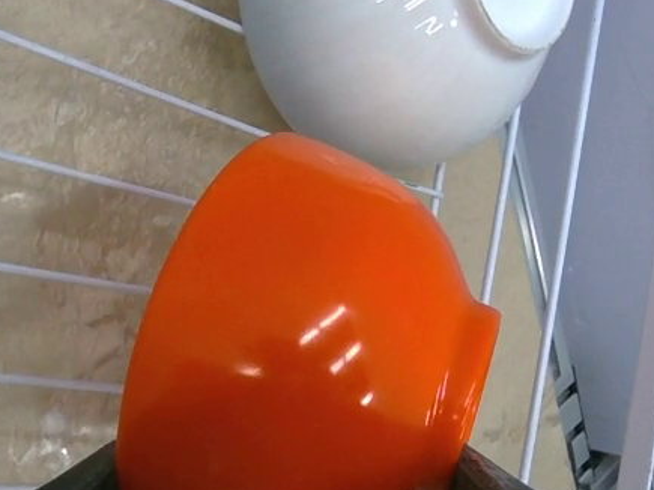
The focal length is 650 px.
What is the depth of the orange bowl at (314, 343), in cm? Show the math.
True span ≈ 6.5 cm
Edges: (145, 318), (471, 427)
Span in pixels = √((471 - 145)² + (427 - 318)²) = 344 px
Depth = focal length · true span / span in pixels = 650 · 6.5 / 344 = 12.3 cm
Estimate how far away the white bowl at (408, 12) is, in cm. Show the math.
True span ≈ 9.1 cm
Edges: (248, 46), (549, 46)
Span in pixels = 549 - 248 = 301 px
Depth = focal length · true span / span in pixels = 650 · 9.1 / 301 = 19.7 cm
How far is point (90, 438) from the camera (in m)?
0.22
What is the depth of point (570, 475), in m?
0.40
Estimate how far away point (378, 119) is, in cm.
19.9
